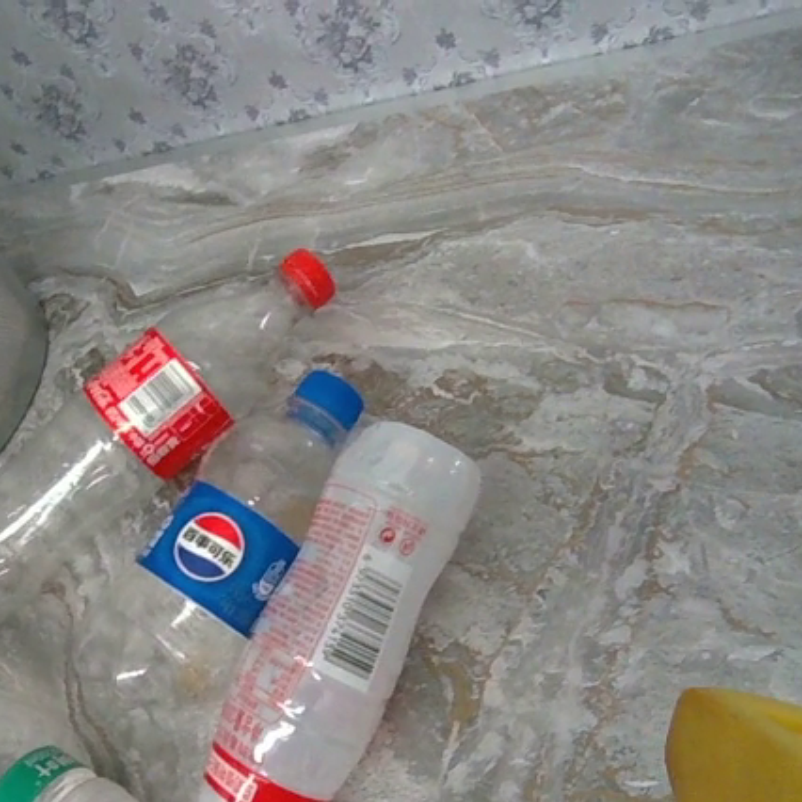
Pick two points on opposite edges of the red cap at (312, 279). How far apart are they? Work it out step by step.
Physical size ≈ 2.9 cm
Edge pixels: (288, 255), (331, 298)
Apparent size = √((331 − 288)² + (298 − 255)²) = 61 px
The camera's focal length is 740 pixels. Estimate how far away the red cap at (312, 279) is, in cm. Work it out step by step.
Distance = focal length × physical size ÷ apparent size = 740 × 2.9 ÷ 61 = 35.2 cm
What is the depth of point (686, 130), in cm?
36.9
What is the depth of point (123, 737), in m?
0.319
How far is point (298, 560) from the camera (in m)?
0.270
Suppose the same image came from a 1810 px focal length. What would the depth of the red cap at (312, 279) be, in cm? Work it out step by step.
Distance = focal length × physical size ÷ apparent size = 1810 × 2.9 ÷ 61 = 86.0 cm
